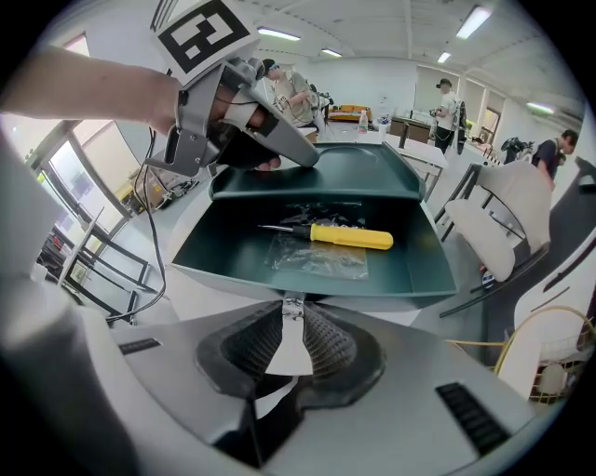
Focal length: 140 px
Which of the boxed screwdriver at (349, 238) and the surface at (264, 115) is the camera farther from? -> the boxed screwdriver at (349, 238)
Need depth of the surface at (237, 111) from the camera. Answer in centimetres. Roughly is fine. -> around 9 centimetres
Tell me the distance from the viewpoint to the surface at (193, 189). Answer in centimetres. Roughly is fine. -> around 197 centimetres
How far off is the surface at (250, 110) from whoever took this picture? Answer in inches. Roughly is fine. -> around 4 inches
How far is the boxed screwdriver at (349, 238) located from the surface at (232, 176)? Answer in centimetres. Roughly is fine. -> around 18 centimetres
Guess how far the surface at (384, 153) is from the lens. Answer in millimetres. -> around 170 millimetres
